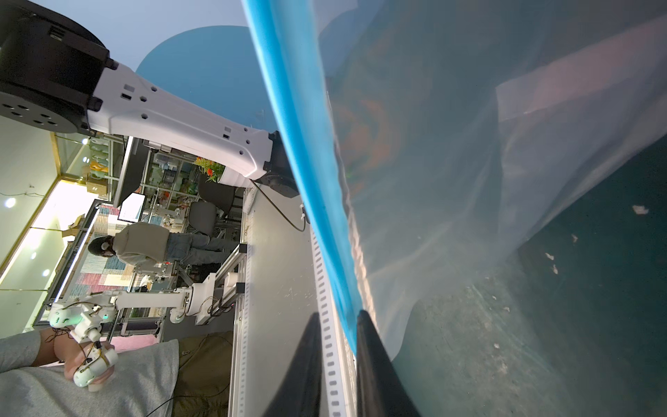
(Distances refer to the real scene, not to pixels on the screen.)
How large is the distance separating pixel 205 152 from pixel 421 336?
34.0 centimetres

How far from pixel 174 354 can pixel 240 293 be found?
314 mm

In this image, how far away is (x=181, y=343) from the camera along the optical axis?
2.664 feet

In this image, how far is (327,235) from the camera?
8.6 centimetres

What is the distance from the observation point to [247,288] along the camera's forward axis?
0.728 m

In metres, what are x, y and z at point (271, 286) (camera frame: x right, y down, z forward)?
(-0.157, 0.215, 0.591)

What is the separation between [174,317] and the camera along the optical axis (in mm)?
864

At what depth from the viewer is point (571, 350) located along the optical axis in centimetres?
17.0

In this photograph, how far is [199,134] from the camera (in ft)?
0.965

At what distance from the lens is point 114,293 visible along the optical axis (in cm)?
75.9

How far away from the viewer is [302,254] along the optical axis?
50.8 cm

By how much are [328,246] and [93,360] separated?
0.847 meters

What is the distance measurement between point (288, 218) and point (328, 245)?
1.735ft

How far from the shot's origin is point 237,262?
33.37 inches

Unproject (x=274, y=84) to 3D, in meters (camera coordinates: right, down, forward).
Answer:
(-0.016, -0.028, 0.063)

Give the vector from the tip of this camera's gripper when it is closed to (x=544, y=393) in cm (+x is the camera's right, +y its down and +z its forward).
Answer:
(15.8, 8.9, 8.0)

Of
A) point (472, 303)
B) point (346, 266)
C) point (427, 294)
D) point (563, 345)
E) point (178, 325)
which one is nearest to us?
point (346, 266)

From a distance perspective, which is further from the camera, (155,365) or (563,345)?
(155,365)

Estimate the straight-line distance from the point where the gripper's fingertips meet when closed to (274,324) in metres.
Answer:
0.510

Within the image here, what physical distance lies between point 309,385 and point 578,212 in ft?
0.776

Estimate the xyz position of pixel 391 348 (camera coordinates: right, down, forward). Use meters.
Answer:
(0.070, 0.174, 0.285)

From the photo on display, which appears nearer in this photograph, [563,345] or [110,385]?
[563,345]

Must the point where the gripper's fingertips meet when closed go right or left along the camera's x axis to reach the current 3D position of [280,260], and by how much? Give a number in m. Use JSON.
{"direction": "left", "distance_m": 0.133}

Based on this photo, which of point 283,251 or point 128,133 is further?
point 283,251

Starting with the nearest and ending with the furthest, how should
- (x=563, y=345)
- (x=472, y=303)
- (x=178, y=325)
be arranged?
(x=563, y=345)
(x=472, y=303)
(x=178, y=325)

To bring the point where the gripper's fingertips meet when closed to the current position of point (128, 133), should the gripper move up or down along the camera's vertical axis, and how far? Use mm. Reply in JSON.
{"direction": "up", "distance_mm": 117}

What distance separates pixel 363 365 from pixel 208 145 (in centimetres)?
30.7
